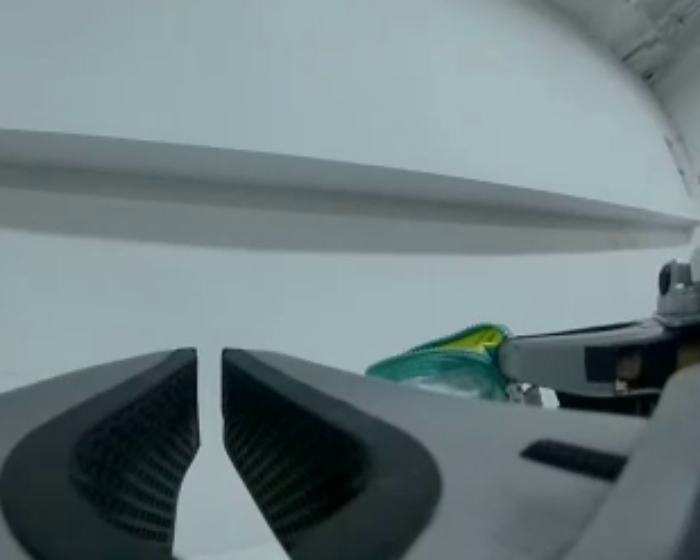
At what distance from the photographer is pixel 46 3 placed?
0.396 metres

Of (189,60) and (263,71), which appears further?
(263,71)

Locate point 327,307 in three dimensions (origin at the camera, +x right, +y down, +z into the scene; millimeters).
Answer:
(-50, 62, 813)

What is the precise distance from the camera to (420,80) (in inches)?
37.16

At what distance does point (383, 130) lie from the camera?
0.805 meters

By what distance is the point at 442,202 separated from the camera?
107.2 centimetres

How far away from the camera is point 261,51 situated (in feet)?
2.215

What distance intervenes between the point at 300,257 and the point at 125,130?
1.555 feet

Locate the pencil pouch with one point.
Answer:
(458,354)

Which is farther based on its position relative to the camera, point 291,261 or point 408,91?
point 408,91

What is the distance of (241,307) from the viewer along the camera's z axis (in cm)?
70.7

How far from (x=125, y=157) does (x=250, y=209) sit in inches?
12.12

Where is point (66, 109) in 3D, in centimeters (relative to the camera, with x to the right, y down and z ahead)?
(-49.8, -29.4, 41.8)

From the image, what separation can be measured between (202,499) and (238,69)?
90.4cm

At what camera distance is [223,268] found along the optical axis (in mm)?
698

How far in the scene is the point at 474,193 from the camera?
104.1 cm

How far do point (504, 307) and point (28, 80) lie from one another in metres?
1.386

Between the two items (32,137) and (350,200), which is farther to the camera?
(350,200)
